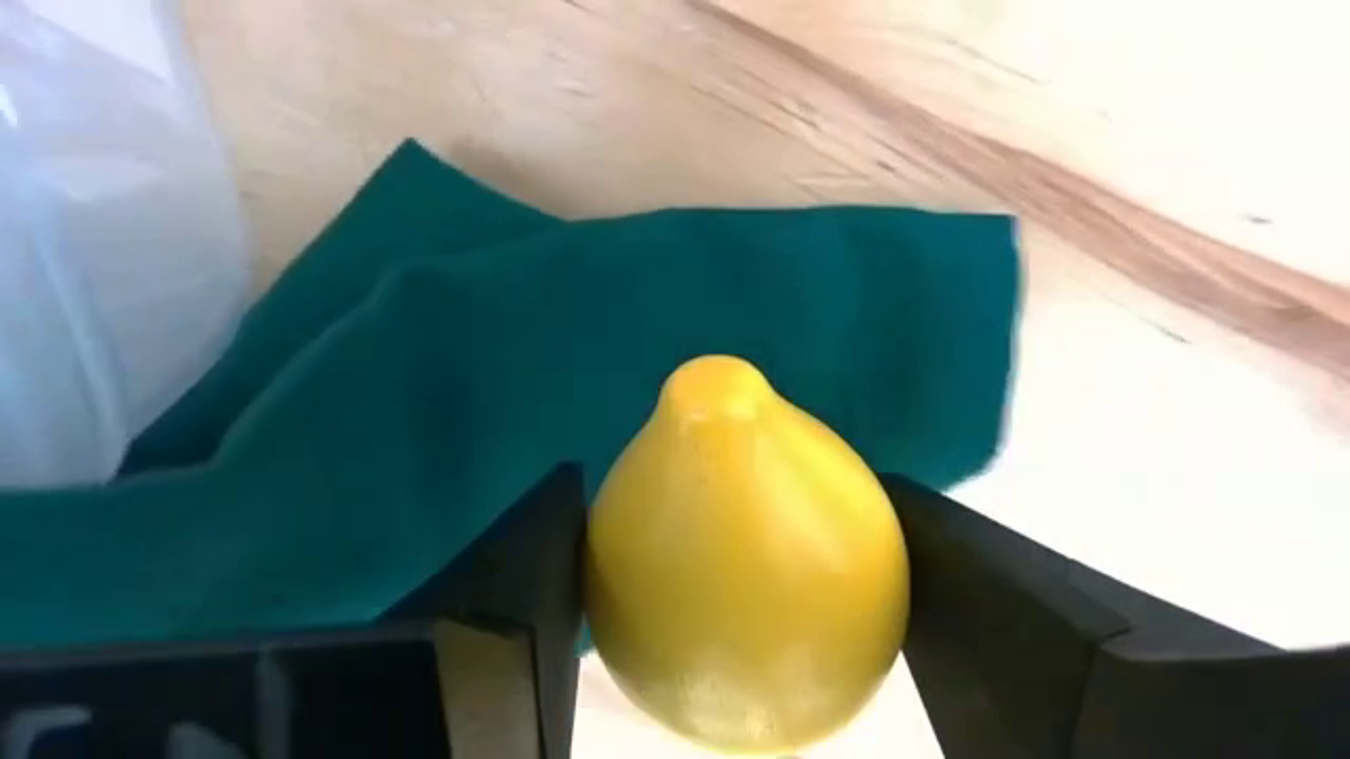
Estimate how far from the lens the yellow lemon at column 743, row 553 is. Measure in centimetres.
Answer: The yellow lemon at column 743, row 553 sits about 7.7 centimetres away.
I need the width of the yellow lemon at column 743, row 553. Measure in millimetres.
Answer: 44 millimetres wide.
